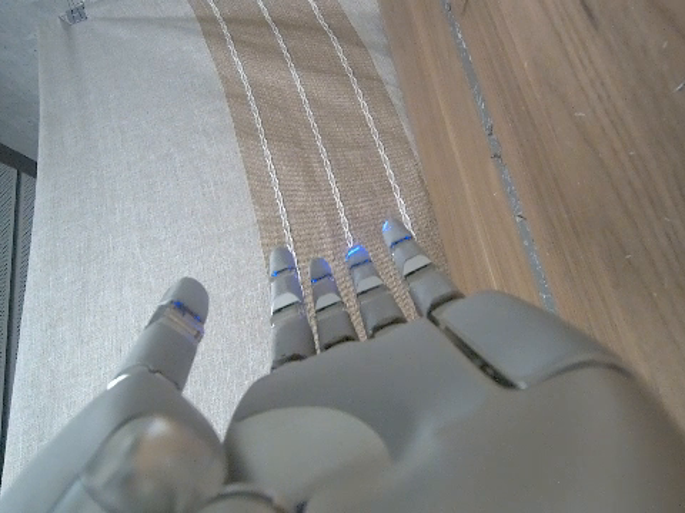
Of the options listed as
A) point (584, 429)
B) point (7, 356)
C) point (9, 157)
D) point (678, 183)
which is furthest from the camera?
point (9, 157)

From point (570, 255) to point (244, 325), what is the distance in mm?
461

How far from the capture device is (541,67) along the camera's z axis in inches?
8.84

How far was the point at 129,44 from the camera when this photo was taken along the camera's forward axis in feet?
2.491

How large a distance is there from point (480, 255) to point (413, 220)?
190 mm

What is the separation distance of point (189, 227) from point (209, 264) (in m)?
0.086

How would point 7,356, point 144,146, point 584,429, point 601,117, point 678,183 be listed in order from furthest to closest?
point 7,356, point 144,146, point 601,117, point 678,183, point 584,429

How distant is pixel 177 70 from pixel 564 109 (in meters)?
0.785

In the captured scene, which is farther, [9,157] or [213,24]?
[9,157]

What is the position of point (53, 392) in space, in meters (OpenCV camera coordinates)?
(-0.500, 0.216, 0.526)

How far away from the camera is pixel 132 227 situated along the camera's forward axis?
614mm

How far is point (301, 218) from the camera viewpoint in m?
0.586

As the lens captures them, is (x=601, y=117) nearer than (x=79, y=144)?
Yes

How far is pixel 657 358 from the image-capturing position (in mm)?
176

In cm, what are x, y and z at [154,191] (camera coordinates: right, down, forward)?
(-38.0, -12.0, 63.2)

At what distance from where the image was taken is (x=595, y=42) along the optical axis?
0.585 feet

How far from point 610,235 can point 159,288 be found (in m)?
0.624

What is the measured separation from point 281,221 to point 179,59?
1.533ft

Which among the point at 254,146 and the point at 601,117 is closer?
the point at 601,117

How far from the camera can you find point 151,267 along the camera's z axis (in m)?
0.585

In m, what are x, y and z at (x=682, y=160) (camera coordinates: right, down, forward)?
(0.146, -0.038, 0.145)

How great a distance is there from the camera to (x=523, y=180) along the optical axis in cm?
27.0

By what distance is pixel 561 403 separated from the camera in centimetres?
5.4
